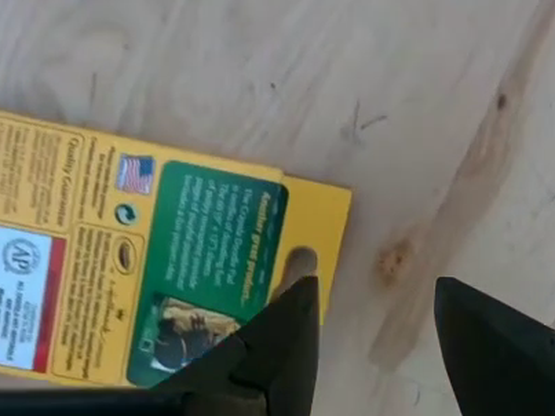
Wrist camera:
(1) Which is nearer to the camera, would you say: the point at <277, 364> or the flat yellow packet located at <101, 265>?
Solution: point at <277, 364>
